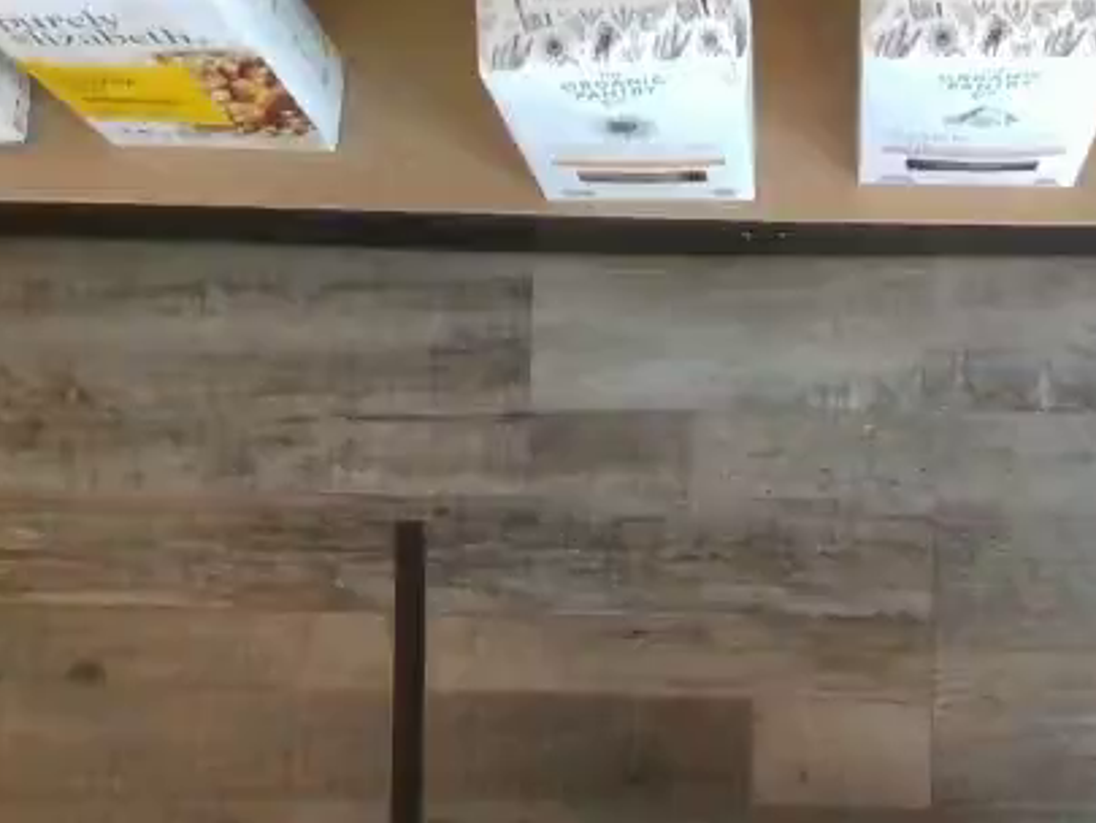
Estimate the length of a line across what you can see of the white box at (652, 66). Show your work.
Actual size ≈ 12.4 cm
Opposite edges: (481, 70), (751, 65)
Size in pixels = √((751 − 481)² + (70 − 65)²) = 270 px
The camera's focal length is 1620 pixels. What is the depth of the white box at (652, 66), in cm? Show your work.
Distance = focal length × actual size / size in pixels = 1620 × 12.4 / 270 = 74.4 cm
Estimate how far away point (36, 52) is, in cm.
80.9
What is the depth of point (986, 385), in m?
0.97
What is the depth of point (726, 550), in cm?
97.5
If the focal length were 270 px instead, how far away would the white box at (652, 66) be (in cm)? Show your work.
Distance = focal length × actual size / size in pixels = 270 × 12.4 / 270 = 12.4 cm
